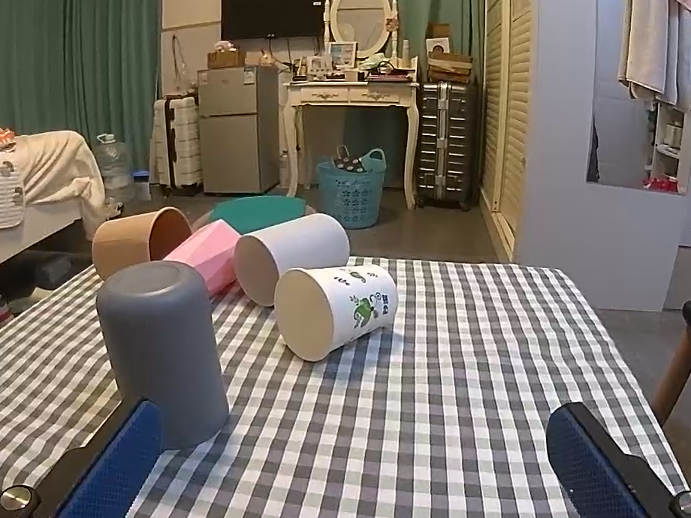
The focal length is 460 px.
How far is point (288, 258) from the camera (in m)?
0.411
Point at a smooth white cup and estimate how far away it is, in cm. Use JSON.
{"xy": [325, 309], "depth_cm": 32.3}
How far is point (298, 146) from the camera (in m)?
2.708
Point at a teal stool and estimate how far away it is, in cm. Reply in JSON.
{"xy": [245, 215], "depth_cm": 86.4}
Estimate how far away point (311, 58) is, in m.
2.642
